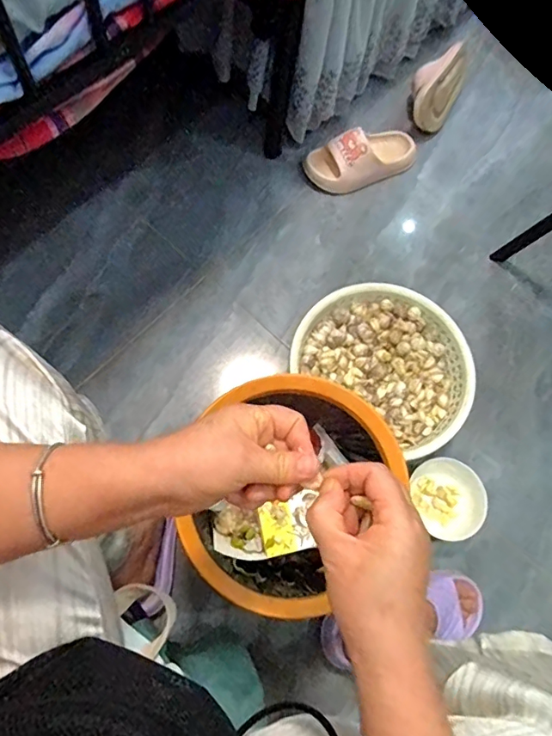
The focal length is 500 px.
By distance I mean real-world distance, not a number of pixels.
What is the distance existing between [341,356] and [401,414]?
13.5 cm

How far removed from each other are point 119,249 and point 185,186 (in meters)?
0.187

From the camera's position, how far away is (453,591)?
2.456ft

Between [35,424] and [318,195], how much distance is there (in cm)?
77.8

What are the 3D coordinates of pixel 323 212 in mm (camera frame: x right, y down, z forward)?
(96, -311, 1002)

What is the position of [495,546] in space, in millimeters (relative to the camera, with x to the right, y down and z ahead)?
(359, 292, 818)

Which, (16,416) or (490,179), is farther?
(490,179)

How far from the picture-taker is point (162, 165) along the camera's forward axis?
1002mm

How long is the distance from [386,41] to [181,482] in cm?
105.1

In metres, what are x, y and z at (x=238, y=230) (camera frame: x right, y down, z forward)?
(-0.073, -0.268, 0.975)

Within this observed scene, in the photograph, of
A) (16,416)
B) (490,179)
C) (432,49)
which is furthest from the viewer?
(432,49)

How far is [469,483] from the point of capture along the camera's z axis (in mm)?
820

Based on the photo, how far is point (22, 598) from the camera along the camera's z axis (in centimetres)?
38.1

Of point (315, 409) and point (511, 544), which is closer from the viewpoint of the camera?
point (315, 409)

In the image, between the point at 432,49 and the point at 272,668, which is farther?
the point at 432,49

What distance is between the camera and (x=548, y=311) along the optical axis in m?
0.956

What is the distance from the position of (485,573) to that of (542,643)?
288 millimetres

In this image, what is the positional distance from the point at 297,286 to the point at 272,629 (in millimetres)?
584

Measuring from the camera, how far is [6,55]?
0.491 metres

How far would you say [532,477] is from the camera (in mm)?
851

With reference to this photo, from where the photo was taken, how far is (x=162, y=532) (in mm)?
733

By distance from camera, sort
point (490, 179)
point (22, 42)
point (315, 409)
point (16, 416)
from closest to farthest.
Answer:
point (16, 416), point (22, 42), point (315, 409), point (490, 179)

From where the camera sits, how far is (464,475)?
824 millimetres
